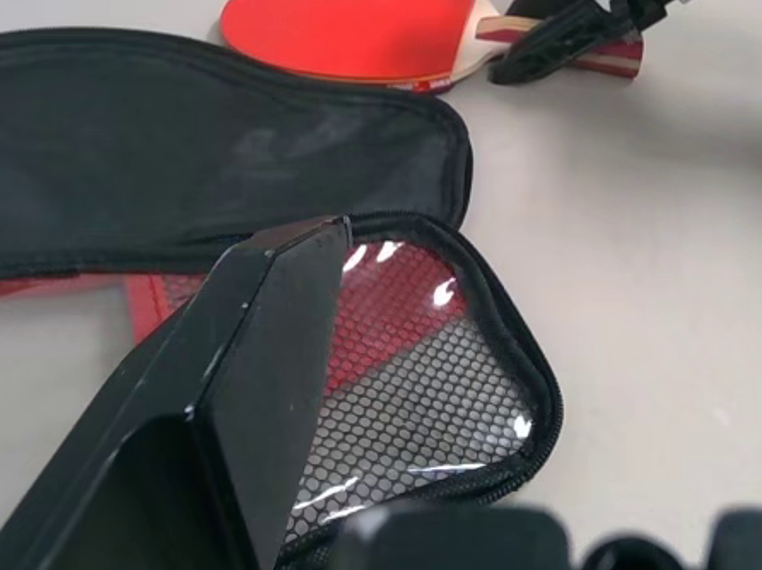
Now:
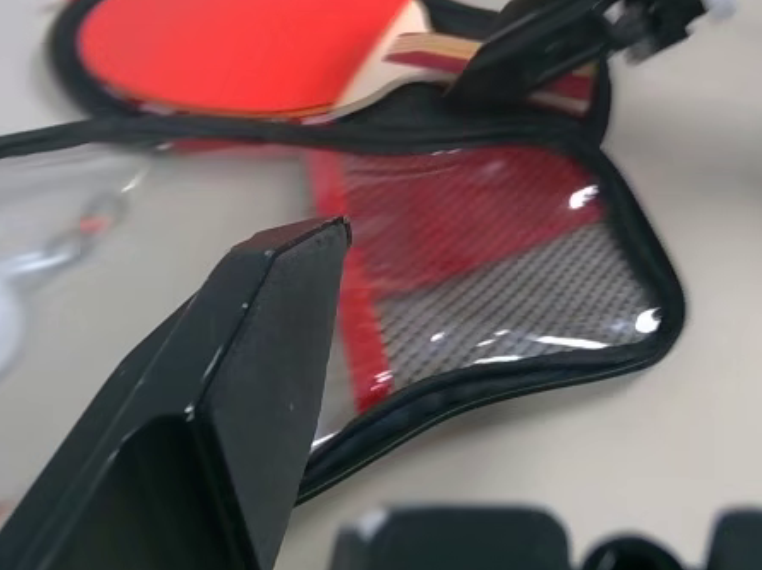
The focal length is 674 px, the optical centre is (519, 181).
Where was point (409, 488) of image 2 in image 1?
out of view
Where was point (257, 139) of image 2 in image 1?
[70, 265]
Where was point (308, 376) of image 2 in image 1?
on the gripper
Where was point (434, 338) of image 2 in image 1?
hidden
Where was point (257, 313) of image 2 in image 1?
on the gripper
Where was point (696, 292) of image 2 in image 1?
[573, 379]
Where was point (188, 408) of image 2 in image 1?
on the gripper
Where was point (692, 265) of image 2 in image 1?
[568, 348]
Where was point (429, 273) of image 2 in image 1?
hidden
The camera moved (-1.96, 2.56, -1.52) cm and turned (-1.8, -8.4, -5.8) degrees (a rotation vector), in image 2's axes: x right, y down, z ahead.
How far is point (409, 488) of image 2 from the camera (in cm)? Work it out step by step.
Match in image 1: out of view, so can't triangulate
Depth ≈ 19.2 cm
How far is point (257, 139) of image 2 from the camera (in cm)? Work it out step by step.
Match in image 1: (70, 265)
Lens distortion: too large to triangulate
Depth ≈ 27.7 cm
